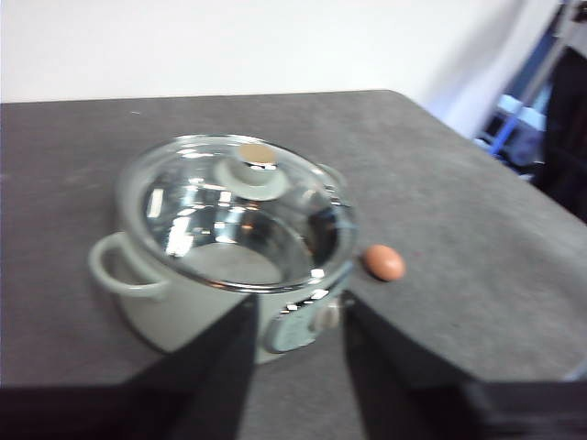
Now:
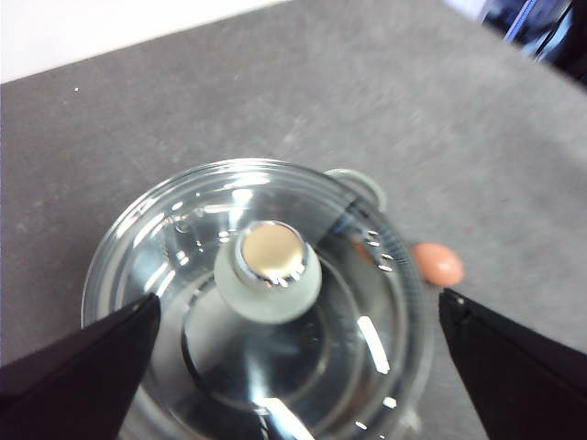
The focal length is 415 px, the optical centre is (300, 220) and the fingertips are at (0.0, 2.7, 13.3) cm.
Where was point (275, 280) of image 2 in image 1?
[255, 165]
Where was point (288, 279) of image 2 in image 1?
[262, 167]
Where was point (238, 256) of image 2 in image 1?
[235, 153]
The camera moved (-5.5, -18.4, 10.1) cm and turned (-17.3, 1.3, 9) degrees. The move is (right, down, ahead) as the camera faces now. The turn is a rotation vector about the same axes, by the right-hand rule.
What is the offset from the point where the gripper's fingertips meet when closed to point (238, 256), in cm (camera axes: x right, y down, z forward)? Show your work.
Match in image 1: (235, 153)
Lens distortion: small
Without the rotation = (235, 153) rotated by (17.3, -1.3, -9) degrees = (197, 27)
Shift in y = 27 − 256 = -229 px
Pixels from centre = 27 − 220 = -193 px
Depth = (focal length × move down − pixels from centre × move ahead) ÷ shift = (415 × (-18.4) − (-193) × 10.1) ÷ (-229) = (-7636 − (-1949.3)) ÷ (-229) = -5686.7 ÷ (-229) = 24.8 cm
Right of the camera = (x − centre x) × depth ÷ focal length = (238 − 300) × 24.8 ÷ 415 = -3.7 cm
Down from the camera = (y − centre y) × depth ÷ focal length = (256 − 220) × 24.8 ÷ 415 = 2.2 cm
From the fingertips = (right, down, depth) − fingertips = (-3.7, 2.2, 24.8) − (0.0, 2.7, 13.3) = (-3.7, -0.5, 11.5) cm
Between the fingers? no
